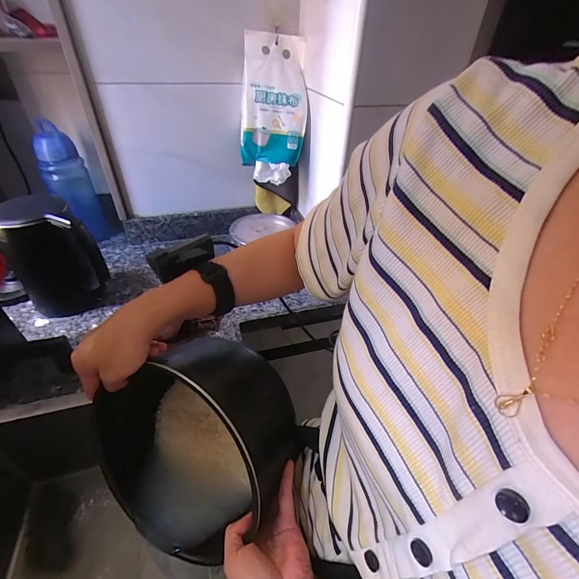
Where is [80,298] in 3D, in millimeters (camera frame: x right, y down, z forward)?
(-453, 20, 696)

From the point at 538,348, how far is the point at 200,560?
40.3 cm

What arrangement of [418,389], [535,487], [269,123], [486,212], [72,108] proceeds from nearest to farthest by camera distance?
1. [535,487]
2. [486,212]
3. [418,389]
4. [269,123]
5. [72,108]

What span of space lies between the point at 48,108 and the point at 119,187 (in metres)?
0.285

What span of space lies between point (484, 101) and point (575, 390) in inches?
5.75

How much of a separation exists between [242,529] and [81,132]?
1.052 m

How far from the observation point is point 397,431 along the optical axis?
193mm

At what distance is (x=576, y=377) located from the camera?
12.5cm

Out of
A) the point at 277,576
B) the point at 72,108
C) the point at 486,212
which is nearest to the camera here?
the point at 486,212

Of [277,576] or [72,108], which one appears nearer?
[277,576]

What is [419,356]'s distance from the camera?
0.182m

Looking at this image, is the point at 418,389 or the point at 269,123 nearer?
the point at 418,389

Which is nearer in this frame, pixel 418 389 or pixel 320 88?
pixel 418 389

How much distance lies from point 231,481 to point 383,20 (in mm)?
774

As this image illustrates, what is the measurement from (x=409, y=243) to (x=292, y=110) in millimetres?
668

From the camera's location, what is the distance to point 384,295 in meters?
0.202

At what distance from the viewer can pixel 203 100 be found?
0.778 meters

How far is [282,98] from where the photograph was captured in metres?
0.720

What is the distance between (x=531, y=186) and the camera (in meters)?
0.148

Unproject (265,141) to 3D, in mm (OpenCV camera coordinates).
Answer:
(-57, -350, 757)

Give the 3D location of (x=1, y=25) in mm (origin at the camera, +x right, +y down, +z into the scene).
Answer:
(-558, -511, 620)

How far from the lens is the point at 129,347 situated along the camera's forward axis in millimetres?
314

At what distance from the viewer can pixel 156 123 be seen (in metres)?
0.801
